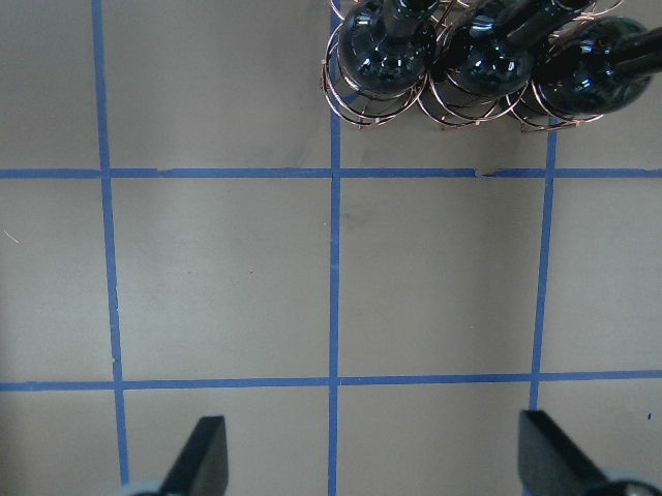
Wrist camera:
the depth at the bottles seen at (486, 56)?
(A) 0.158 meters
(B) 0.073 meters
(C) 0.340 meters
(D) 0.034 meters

C

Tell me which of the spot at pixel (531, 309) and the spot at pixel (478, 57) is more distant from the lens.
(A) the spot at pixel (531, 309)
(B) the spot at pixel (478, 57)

A

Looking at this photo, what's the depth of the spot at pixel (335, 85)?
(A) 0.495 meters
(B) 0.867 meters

A

